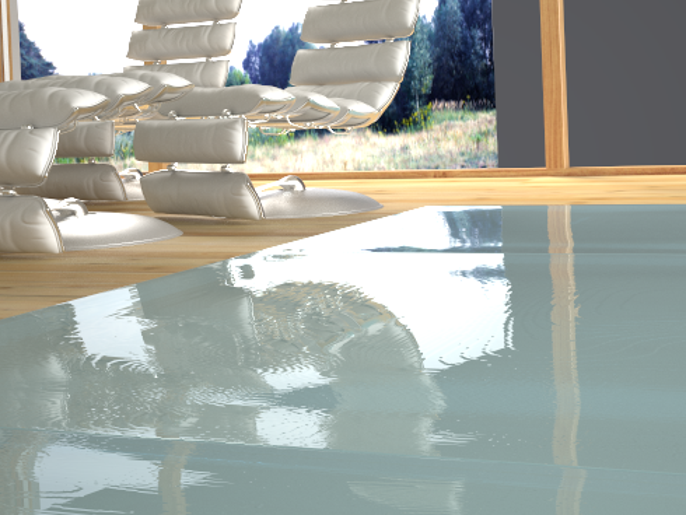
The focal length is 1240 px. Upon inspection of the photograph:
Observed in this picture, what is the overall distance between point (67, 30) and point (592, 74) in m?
18.3

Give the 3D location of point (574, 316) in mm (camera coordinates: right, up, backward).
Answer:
(346, -89, -1852)

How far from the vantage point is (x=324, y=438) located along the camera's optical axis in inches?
49.9

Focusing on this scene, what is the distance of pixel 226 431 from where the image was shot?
132cm

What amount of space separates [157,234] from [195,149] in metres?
0.42

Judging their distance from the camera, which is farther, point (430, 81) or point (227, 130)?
point (430, 81)

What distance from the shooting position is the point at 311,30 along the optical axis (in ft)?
13.7

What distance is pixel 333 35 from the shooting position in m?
4.11

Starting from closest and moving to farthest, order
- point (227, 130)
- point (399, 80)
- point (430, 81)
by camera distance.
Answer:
point (227, 130) → point (399, 80) → point (430, 81)

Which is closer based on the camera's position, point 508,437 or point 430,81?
point 508,437

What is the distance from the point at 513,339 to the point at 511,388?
28 cm

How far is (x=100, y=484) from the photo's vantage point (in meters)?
1.16

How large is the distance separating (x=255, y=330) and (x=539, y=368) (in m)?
0.51

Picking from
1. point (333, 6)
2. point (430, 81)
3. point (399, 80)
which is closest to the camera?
point (399, 80)

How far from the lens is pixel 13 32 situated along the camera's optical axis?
6302mm

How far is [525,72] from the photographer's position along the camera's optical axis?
497 cm

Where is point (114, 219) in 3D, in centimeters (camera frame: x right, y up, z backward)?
(-59, 10, -326)

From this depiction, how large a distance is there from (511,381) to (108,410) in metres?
0.46

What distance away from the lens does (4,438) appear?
1.34 metres

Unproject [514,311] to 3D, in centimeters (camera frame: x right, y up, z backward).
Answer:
(27, -8, -193)

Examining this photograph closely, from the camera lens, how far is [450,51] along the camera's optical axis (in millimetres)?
5097

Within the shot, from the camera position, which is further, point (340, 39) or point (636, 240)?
point (340, 39)

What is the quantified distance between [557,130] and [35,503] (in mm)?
4034
